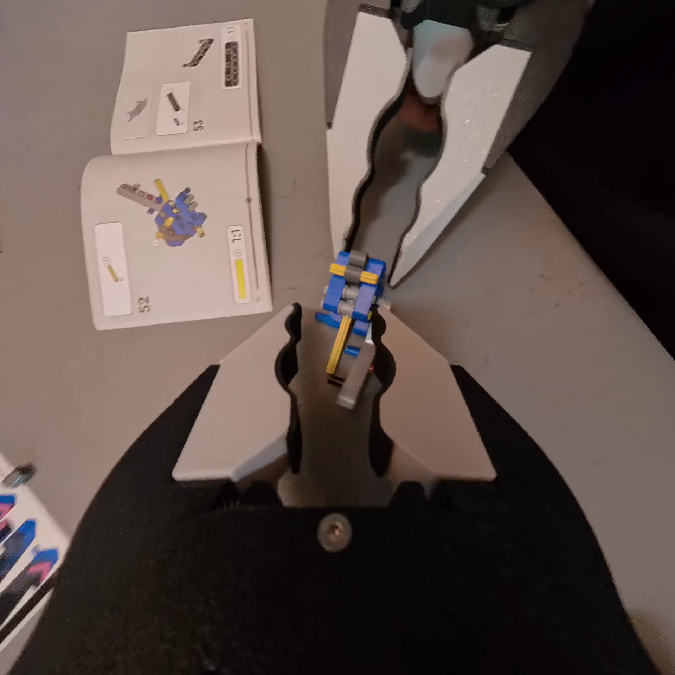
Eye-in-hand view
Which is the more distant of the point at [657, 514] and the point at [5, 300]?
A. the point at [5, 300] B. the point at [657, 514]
A
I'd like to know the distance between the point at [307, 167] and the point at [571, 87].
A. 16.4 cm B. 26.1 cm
A
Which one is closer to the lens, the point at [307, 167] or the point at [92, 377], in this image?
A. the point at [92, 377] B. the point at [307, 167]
A
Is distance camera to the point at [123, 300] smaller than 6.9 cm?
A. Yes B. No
B
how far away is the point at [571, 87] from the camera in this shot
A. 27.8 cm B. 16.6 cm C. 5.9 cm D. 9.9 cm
B
